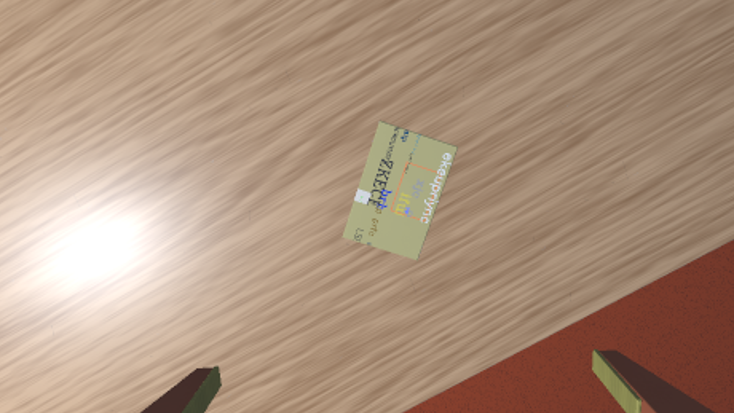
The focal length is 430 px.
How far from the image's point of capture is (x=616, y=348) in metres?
1.295

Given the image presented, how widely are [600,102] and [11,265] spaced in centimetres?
53.7

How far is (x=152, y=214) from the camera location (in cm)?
38.6

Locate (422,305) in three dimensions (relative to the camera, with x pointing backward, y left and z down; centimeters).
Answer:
(-39.6, -5.3, 9.2)

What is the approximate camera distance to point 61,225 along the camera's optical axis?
15.35 inches

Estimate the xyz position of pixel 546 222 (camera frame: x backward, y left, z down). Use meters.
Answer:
(-0.377, -0.163, 0.014)

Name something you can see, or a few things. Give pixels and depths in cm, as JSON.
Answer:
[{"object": "box", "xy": [399, 190], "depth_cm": 34.5}]

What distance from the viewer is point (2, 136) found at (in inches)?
14.81

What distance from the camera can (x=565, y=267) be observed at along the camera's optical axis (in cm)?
38.5

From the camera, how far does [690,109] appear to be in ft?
1.165

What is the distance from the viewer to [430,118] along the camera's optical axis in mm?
363

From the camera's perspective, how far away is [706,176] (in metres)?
0.365

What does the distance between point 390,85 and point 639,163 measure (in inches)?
9.04
